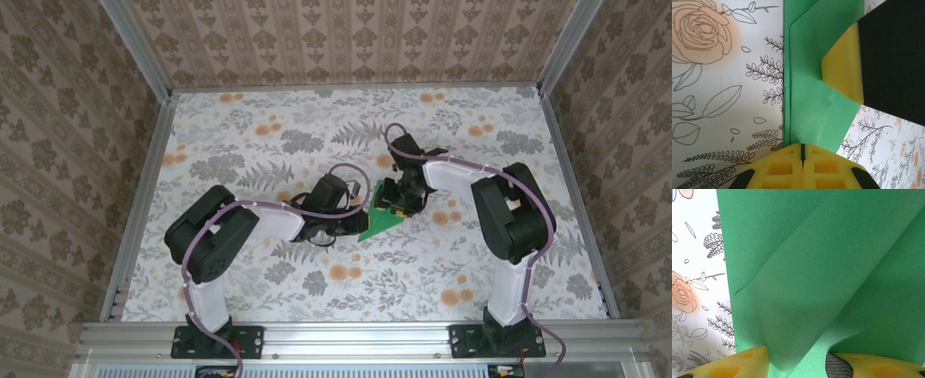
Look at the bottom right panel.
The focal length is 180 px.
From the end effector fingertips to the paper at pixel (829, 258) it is 54 mm.
